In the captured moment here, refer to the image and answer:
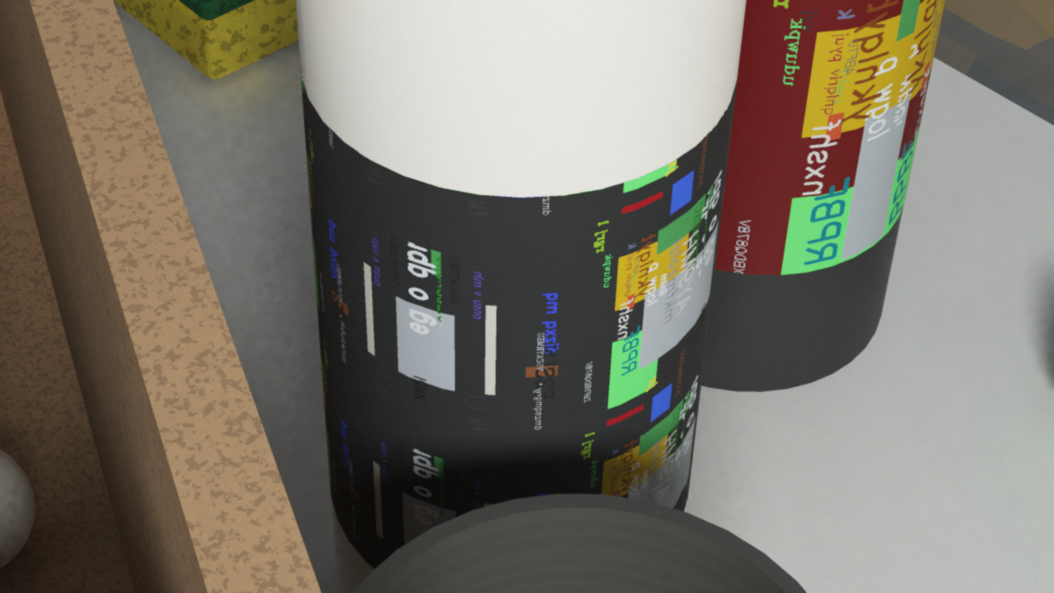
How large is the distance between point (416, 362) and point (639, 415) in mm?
44

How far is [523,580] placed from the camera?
34.1 centimetres

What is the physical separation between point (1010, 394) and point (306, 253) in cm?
18.6

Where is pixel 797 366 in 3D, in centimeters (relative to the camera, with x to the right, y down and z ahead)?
(6.7, 1.7, 49.4)

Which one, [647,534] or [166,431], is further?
[647,534]

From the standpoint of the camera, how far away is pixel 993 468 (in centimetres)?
48.1

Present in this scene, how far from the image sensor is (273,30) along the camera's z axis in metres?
0.59

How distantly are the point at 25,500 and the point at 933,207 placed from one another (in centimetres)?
25.8

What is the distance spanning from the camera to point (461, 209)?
1.062 feet

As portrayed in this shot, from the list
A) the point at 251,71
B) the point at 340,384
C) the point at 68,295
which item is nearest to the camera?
the point at 340,384

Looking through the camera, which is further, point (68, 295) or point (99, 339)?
point (68, 295)

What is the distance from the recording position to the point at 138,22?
60.4 centimetres

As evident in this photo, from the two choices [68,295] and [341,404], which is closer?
[341,404]

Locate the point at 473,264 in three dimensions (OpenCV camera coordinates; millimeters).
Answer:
(-9, -5, 331)

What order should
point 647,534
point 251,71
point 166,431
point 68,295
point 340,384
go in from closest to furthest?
point 166,431, point 647,534, point 340,384, point 68,295, point 251,71

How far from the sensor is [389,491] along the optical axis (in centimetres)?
38.2

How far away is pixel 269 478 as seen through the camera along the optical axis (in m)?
0.25

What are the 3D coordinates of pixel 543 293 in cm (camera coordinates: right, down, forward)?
(0.3, 0.0, 33.6)

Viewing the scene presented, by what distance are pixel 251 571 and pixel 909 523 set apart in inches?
10.25

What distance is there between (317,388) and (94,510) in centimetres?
6.4

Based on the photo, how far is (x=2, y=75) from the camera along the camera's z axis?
52.7 cm

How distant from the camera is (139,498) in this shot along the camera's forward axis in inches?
13.26

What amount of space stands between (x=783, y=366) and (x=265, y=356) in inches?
5.10
